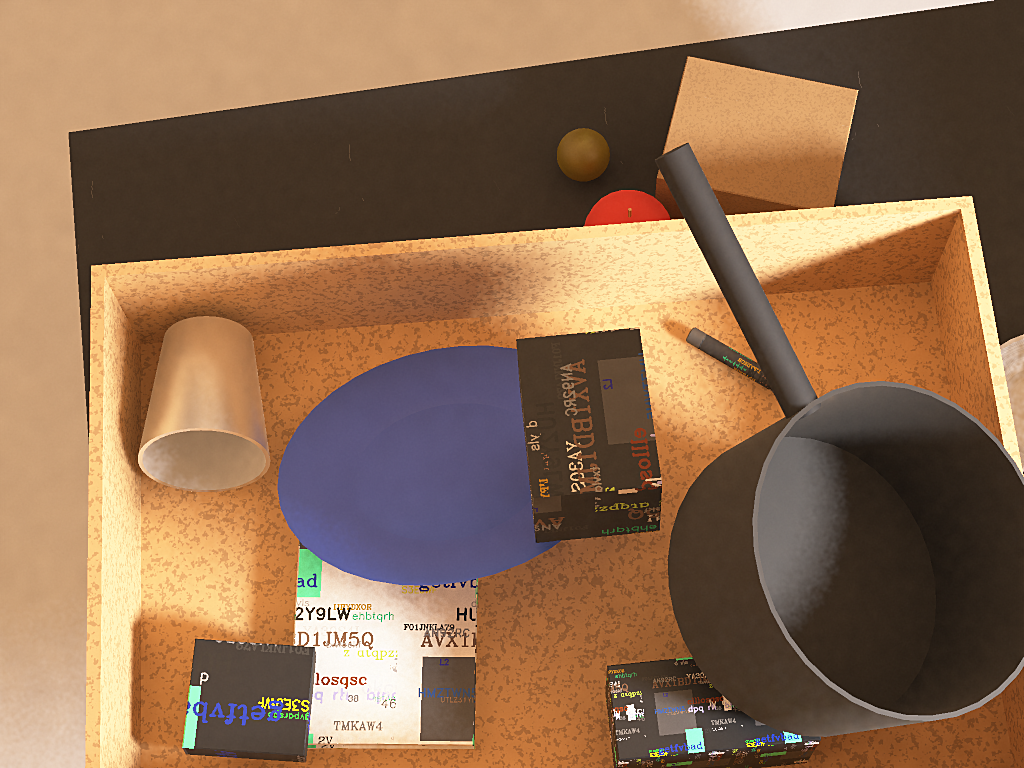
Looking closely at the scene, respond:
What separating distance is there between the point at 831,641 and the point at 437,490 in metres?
0.28

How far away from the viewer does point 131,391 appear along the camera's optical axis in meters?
1.34

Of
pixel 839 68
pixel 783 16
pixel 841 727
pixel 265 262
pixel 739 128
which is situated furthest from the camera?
pixel 783 16

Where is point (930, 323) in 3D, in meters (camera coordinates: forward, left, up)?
(1.372, -0.305, 0.044)

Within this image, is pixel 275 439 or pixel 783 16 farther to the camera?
pixel 783 16

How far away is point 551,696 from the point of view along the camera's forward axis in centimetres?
127.9

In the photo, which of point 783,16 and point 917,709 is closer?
point 917,709

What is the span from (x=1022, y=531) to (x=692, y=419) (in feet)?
0.92

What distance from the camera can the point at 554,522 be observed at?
1.19 metres

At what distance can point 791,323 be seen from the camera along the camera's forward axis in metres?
1.38

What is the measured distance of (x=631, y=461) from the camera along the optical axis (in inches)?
46.11

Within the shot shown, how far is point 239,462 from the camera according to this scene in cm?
133.8

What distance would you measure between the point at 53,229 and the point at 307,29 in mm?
433

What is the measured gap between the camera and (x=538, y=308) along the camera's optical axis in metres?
1.38

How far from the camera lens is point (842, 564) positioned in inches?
47.34

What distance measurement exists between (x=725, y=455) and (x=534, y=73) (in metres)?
0.43

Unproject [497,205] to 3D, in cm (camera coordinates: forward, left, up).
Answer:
(142.2, 1.1, 13.5)
